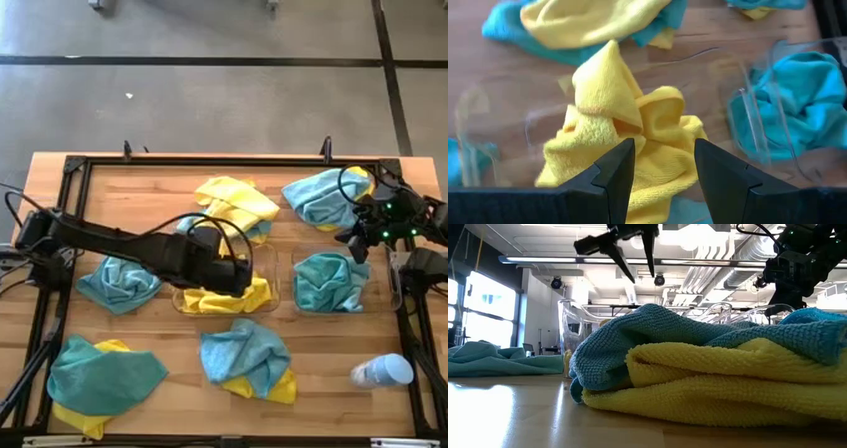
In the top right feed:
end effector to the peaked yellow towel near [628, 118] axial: 2.4 inches
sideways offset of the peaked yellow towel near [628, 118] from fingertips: 1.1 inches to the left
